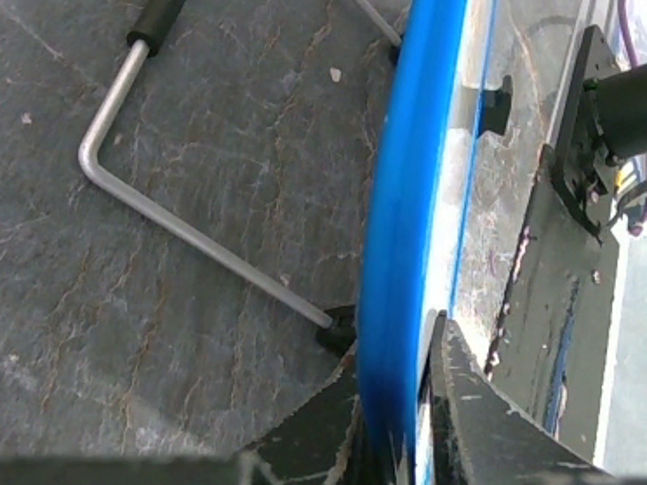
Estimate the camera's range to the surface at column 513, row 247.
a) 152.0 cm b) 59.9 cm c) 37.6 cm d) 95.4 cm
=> c)
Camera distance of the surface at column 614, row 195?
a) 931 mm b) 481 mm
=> b)
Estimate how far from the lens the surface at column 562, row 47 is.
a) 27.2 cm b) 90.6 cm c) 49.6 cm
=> c)
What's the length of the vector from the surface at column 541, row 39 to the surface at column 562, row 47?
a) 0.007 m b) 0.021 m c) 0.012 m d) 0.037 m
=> d)
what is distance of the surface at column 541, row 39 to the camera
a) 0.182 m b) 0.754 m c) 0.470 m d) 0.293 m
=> c)
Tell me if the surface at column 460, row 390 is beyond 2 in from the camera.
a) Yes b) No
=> a)
